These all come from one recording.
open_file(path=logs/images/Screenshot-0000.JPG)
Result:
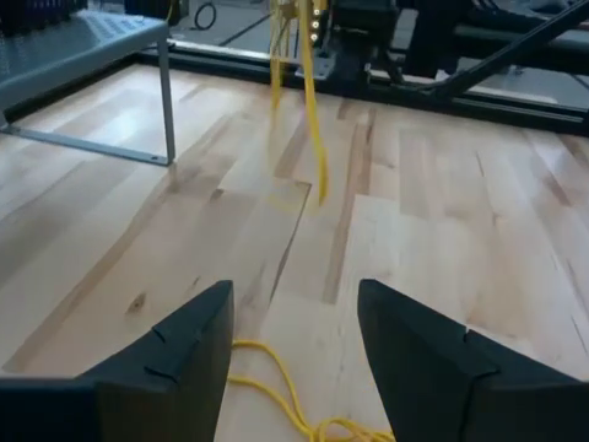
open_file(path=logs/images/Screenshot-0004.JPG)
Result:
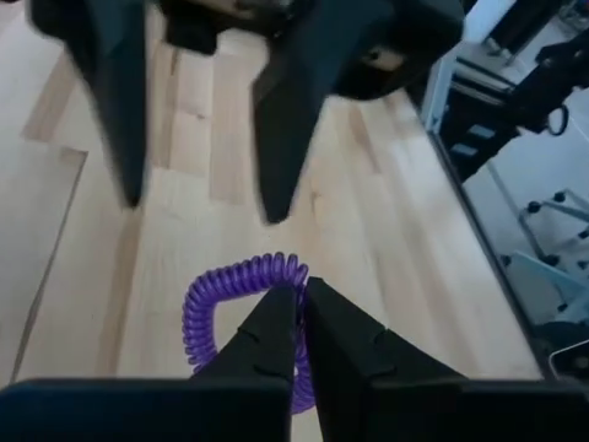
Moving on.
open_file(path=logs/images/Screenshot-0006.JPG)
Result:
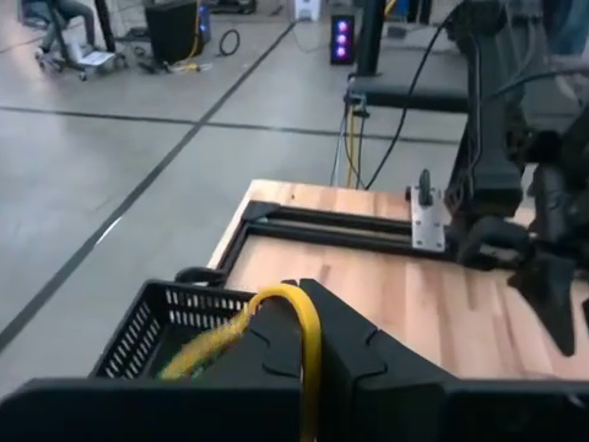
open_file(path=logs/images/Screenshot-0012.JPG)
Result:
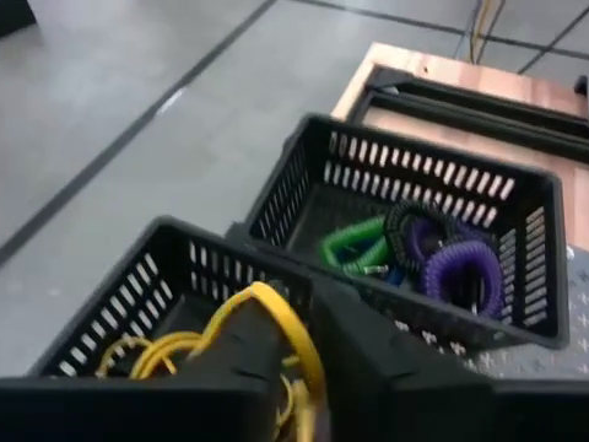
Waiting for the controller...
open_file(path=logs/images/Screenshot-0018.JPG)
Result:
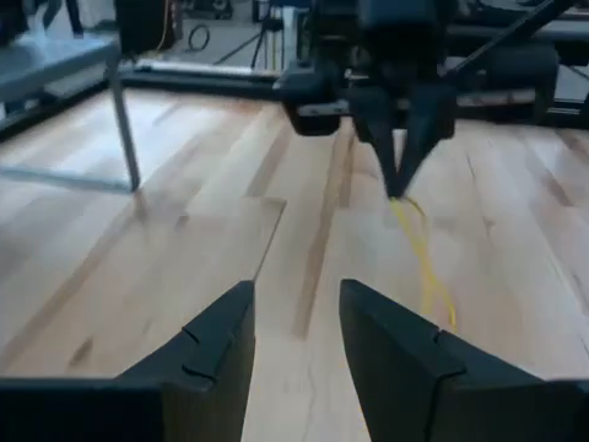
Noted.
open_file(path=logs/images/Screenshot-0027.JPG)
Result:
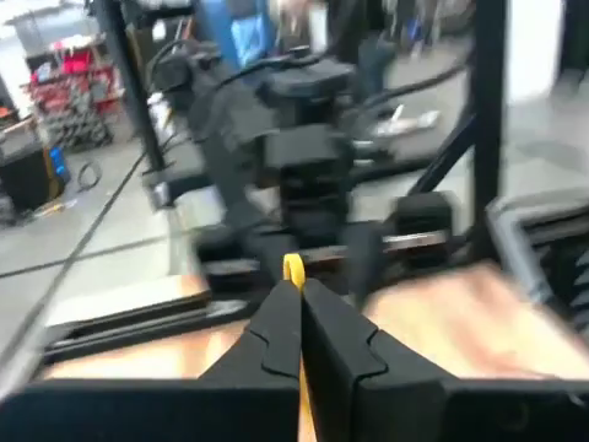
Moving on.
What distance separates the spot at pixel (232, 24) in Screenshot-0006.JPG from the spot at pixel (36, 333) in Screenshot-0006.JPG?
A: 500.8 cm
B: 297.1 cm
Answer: A
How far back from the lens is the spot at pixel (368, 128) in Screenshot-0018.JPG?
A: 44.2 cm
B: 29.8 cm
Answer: B
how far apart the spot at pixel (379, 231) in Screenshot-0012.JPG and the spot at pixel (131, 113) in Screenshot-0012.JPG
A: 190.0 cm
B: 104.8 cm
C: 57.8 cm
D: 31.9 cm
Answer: A
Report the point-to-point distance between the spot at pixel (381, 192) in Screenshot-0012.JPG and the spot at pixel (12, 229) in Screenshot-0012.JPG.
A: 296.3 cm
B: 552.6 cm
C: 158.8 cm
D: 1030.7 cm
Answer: C
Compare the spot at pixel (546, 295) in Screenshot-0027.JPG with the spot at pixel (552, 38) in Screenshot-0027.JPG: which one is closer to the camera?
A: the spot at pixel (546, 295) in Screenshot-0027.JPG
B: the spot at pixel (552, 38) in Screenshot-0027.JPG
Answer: A
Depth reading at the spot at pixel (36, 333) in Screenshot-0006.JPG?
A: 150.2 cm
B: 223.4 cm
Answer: A
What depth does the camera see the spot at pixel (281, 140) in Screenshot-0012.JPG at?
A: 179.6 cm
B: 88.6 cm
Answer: A
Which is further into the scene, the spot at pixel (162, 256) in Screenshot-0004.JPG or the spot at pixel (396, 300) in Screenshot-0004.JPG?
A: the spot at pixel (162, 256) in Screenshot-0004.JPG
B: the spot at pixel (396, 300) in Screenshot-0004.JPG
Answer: B
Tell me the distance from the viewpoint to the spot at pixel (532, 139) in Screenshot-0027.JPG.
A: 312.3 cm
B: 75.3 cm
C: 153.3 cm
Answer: A
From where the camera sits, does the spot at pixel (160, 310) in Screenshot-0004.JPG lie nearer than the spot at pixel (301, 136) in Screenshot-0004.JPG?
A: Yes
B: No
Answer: B
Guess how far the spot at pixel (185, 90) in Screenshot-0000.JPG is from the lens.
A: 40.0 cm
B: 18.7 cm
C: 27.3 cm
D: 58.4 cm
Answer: D
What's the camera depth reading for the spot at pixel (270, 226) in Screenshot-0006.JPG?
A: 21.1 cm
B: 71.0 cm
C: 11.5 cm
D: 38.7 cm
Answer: B
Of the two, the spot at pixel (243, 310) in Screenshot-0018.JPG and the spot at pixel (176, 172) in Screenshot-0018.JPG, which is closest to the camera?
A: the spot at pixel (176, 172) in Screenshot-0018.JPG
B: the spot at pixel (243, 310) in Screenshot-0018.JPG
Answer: B
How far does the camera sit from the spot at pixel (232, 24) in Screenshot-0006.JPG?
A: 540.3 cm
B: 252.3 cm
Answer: A
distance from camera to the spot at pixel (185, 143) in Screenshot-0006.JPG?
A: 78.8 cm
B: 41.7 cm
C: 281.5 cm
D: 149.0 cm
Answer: C
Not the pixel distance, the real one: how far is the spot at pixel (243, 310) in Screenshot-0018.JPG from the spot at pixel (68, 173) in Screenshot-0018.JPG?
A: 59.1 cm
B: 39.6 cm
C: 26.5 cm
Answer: B
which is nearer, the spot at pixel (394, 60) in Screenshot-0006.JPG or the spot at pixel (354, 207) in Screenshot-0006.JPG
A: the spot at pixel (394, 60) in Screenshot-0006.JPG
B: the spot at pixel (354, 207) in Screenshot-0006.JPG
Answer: B
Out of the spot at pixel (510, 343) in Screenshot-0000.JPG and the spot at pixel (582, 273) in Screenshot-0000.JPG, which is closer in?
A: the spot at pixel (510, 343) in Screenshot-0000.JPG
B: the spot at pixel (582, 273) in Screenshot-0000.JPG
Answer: A
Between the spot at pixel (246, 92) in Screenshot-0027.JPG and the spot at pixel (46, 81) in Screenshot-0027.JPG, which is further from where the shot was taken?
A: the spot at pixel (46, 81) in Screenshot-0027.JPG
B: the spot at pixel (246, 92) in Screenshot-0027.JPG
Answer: A
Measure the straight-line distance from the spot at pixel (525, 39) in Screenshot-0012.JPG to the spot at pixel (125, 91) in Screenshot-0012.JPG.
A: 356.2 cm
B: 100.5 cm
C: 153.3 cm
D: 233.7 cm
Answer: D
